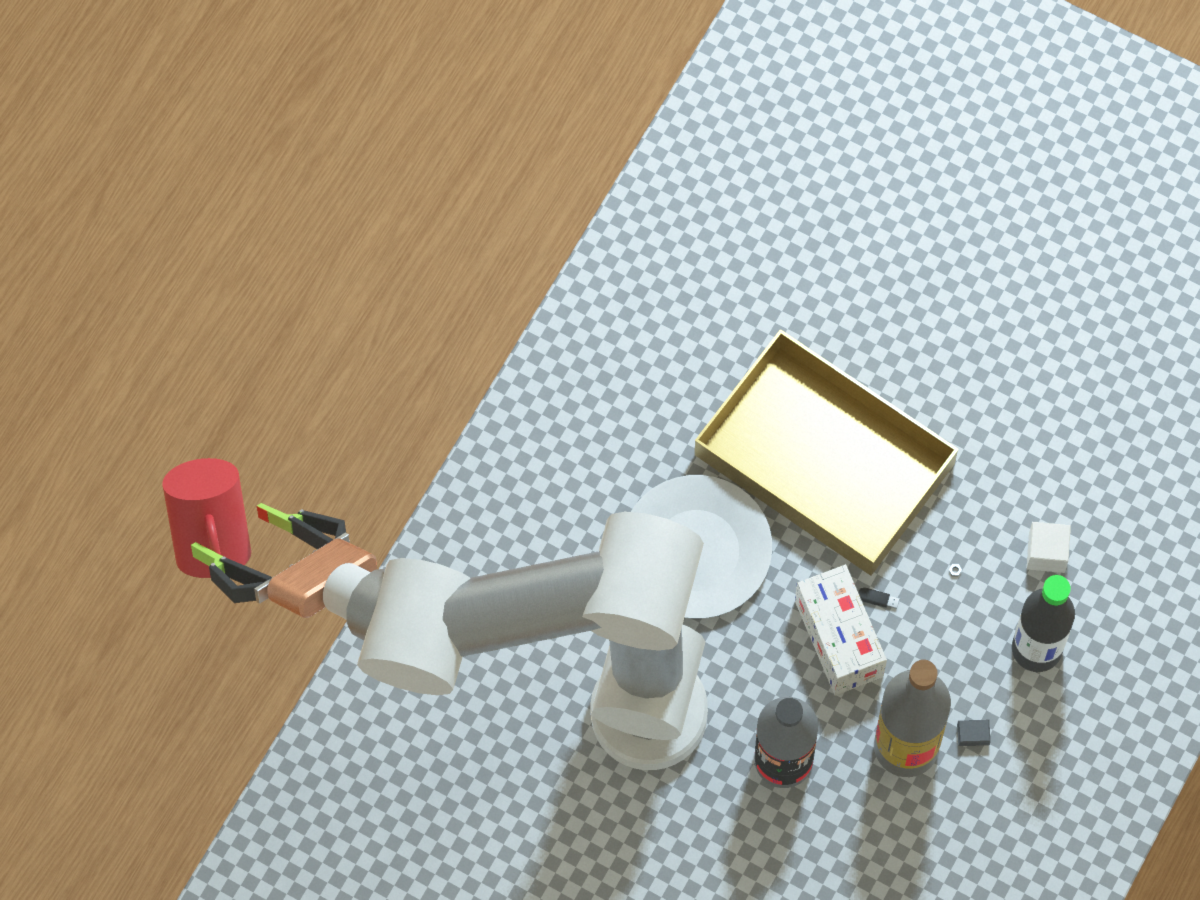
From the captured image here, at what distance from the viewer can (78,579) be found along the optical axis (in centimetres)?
511.6

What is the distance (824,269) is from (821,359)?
14.8 cm

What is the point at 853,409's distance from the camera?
4.318 meters

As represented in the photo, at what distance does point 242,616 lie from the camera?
200.51 inches

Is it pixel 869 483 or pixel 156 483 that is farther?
pixel 156 483

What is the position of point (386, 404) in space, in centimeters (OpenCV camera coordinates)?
(-30.9, -6.6, 519.8)

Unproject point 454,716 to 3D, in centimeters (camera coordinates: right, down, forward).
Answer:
(-17.0, 31.2, 420.0)

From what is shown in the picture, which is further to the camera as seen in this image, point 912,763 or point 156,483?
point 156,483

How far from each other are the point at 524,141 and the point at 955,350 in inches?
46.43

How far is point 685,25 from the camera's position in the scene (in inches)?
212.47

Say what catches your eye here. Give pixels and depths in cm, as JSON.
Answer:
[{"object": "bottle", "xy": [1044, 626], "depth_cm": 406.1}, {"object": "cube", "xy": [1048, 547], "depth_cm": 421.0}]

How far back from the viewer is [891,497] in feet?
14.040

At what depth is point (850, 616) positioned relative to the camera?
13.641ft

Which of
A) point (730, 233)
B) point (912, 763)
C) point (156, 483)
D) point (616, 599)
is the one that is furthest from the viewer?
point (156, 483)

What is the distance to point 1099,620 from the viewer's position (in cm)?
422.6

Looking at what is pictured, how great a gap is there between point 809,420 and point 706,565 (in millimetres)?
222

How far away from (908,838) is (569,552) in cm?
52.5

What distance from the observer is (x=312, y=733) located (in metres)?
4.197
